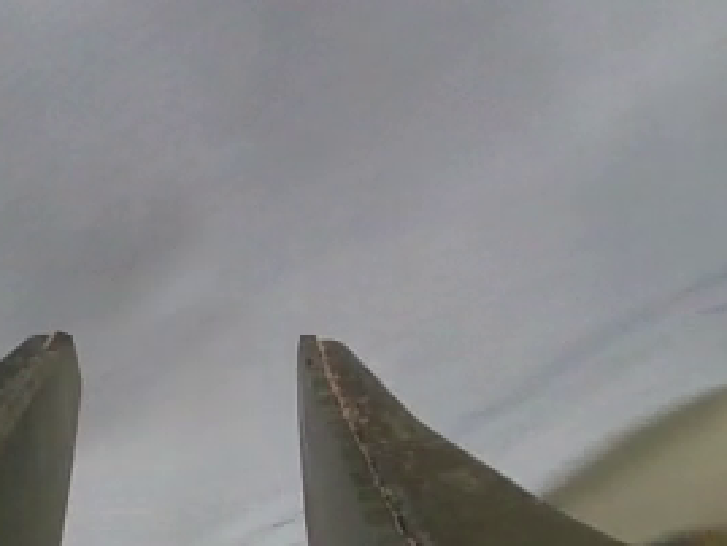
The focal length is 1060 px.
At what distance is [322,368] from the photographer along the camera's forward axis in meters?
0.125

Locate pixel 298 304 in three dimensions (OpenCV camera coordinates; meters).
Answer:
(-0.013, 0.006, 0.200)

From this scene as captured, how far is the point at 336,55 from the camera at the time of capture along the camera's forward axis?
0.183 metres

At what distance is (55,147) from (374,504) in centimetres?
11.0

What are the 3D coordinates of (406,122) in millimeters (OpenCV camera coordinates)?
(7, -27, 192)

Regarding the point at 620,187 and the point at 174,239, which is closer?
the point at 174,239

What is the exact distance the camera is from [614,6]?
0.636 ft

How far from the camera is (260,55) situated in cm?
17.9

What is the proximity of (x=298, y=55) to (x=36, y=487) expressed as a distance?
0.307 ft

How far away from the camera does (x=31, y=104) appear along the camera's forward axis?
0.560ft

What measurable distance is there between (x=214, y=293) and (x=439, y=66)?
58 mm

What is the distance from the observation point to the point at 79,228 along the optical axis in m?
0.182

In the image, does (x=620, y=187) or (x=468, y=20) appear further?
(x=620, y=187)

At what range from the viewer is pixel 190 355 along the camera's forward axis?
0.198 meters

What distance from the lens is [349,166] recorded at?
192 mm

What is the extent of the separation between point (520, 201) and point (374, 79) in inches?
1.52

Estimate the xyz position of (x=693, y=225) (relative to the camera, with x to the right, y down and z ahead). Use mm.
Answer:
(64, -10, 218)

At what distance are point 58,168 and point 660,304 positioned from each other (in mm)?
124

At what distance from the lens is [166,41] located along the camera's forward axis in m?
0.173

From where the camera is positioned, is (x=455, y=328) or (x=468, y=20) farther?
(x=455, y=328)
